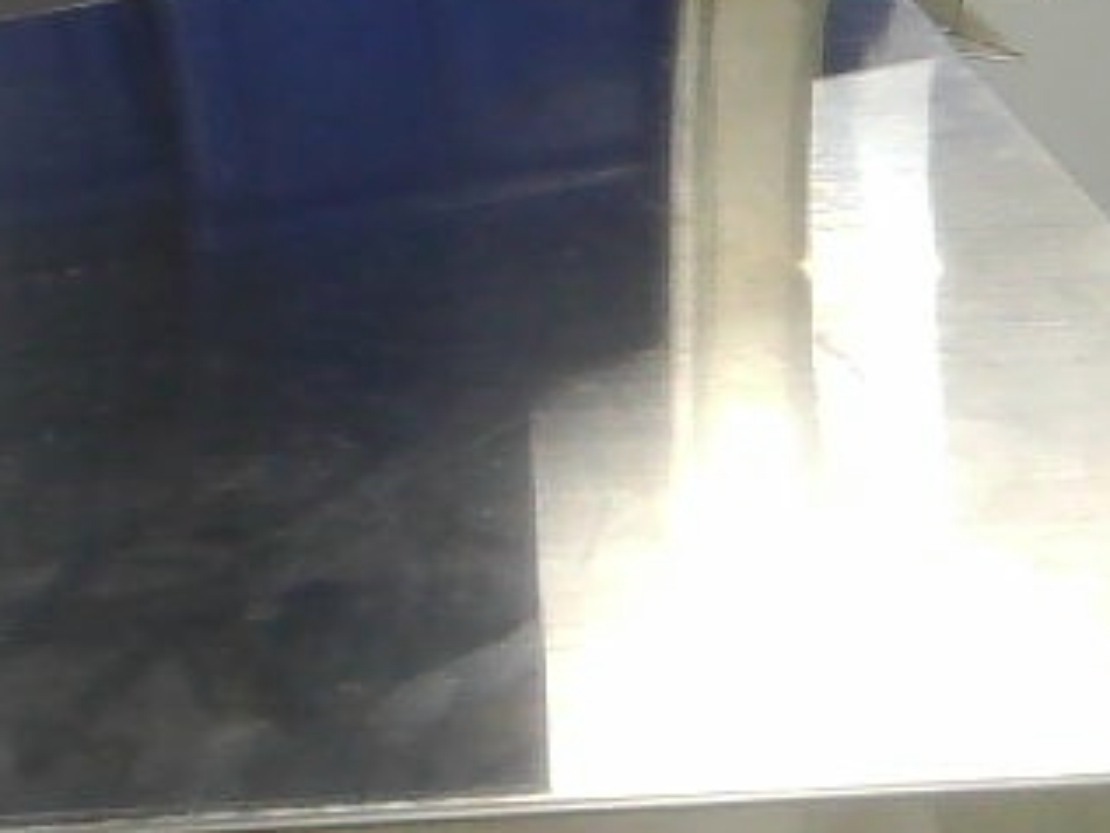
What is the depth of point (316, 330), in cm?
40.0
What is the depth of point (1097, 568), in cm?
31.5
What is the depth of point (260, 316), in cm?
40.7
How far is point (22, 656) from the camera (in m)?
0.294
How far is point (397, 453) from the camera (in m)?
0.348
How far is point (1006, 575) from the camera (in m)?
0.309
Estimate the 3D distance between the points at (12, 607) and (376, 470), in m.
0.075
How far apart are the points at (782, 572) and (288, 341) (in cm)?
13.8
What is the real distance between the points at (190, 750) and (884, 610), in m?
0.120
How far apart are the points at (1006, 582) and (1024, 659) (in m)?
0.021
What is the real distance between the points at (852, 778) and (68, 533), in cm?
15.2
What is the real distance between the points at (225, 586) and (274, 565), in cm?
1.0
